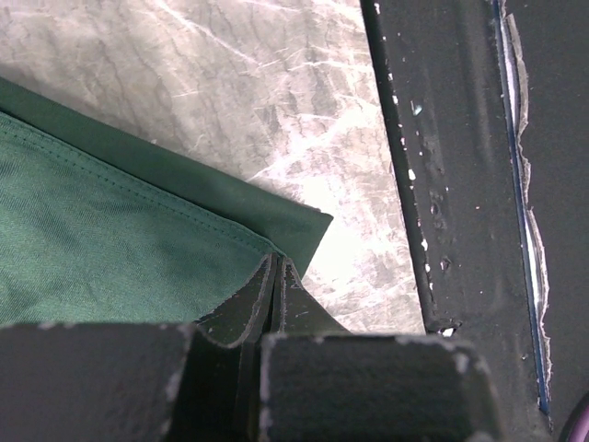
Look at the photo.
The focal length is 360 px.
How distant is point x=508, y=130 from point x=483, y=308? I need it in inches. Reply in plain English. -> The estimated distance from point x=508, y=130 to point x=483, y=308 is 4.0 in.
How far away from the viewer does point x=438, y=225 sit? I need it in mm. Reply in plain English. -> In this image, the depth of point x=438, y=225 is roughly 193 mm.
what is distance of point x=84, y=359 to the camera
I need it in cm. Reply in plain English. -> Relative to the camera, point x=84, y=359 sits at a depth of 3.2 cm.
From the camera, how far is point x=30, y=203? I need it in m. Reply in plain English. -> Point x=30, y=203 lies at roughly 0.147 m from the camera.
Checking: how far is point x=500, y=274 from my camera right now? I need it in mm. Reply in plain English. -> The estimated depth of point x=500, y=274 from the camera is 205 mm.
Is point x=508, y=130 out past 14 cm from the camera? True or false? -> True
